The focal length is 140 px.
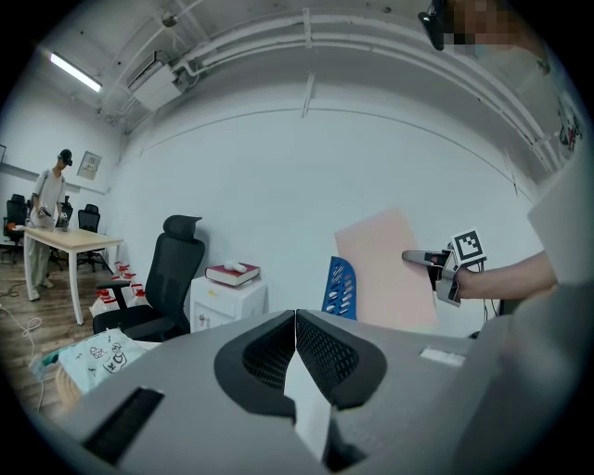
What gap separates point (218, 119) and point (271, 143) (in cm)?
80.5

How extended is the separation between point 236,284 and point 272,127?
1138 mm

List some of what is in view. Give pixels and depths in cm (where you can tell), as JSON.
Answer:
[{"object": "folder", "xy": [384, 269], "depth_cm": 36.0}, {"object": "file holder", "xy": [338, 288]}]

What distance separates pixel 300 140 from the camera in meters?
0.878

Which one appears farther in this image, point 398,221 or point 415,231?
point 415,231

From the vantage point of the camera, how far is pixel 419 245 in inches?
27.47

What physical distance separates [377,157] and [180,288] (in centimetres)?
151.1

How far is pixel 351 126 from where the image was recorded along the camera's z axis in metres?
0.825

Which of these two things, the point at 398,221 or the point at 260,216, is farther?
the point at 260,216

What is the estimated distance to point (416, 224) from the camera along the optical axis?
71.2 cm

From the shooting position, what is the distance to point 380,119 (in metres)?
0.788

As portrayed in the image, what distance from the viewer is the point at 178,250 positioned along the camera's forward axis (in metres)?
0.767

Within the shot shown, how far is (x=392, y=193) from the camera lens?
75.0 cm

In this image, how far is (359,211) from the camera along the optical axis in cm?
77.7

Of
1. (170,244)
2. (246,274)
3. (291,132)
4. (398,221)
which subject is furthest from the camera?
(291,132)

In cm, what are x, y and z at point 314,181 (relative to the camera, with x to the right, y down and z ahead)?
(11.1, -35.5, 83.6)

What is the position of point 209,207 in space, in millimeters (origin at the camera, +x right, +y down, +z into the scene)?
(-665, -235, 959)

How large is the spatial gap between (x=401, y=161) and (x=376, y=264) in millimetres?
849
